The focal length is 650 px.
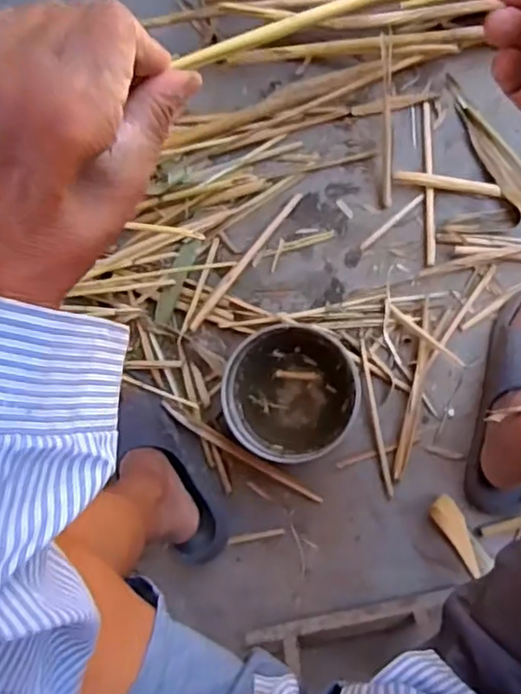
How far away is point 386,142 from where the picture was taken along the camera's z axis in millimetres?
799

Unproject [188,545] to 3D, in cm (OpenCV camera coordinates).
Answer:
(-8.9, 24.7, 80.1)

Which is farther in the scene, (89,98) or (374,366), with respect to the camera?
(374,366)

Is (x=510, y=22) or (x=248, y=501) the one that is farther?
(x=248, y=501)

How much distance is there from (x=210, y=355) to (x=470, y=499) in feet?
1.236

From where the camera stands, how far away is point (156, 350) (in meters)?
0.848

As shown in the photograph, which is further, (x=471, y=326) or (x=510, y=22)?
(x=471, y=326)

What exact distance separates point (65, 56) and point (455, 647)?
0.459 meters

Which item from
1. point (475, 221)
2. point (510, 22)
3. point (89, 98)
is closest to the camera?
point (89, 98)

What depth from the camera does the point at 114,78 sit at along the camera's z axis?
251 millimetres

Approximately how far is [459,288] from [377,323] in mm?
112

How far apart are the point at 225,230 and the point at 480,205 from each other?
1.048ft

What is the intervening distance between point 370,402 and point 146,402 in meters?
0.282

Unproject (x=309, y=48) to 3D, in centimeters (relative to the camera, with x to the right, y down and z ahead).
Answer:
(5.9, -35.0, 79.1)

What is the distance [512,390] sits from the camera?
74.1 cm

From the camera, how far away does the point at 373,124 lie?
0.824 meters

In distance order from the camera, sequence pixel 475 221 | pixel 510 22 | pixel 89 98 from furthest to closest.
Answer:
pixel 475 221
pixel 510 22
pixel 89 98

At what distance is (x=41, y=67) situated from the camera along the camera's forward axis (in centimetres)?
24.4

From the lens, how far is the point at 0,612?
273 millimetres

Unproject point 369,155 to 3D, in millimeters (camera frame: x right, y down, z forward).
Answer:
(137, -239, 830)

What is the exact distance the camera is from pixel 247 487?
0.832m

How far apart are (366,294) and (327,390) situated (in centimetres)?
13.1

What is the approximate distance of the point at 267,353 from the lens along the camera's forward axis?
81.2cm
